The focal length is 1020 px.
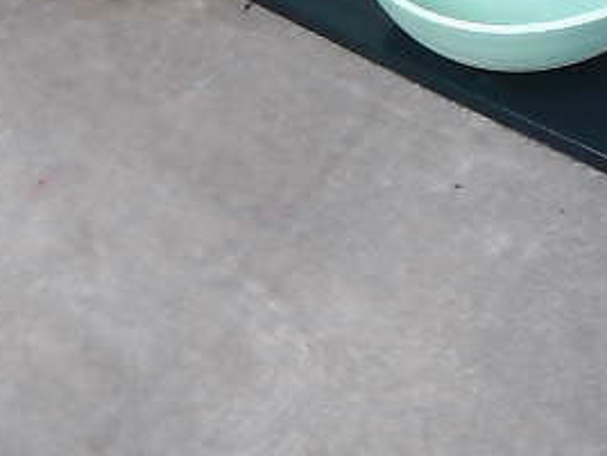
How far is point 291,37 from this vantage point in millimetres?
407

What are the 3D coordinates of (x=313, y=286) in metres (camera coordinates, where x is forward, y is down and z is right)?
(0.357, 0.020, 0.003)

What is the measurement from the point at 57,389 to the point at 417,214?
0.465ft

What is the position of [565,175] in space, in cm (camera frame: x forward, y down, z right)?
(36.0, -1.7, 8.7)

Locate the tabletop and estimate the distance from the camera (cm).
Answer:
[171, 282], 36.7 cm

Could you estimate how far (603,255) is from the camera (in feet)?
1.130

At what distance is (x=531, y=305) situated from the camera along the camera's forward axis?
34.1 centimetres

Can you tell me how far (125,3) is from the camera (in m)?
0.431

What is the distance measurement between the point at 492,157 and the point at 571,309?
0.202 ft

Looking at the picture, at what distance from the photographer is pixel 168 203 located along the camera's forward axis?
383 mm

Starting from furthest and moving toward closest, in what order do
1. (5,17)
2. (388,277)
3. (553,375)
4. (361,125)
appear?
(5,17), (361,125), (388,277), (553,375)

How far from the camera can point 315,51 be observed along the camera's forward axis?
1.319 ft

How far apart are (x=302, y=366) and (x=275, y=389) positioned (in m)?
0.012

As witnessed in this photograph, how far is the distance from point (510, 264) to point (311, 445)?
0.089 m

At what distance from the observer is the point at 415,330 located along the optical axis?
0.344m

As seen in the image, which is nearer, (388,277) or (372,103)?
(388,277)

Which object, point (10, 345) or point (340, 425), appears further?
point (10, 345)

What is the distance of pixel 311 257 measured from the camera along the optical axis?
1.189 feet
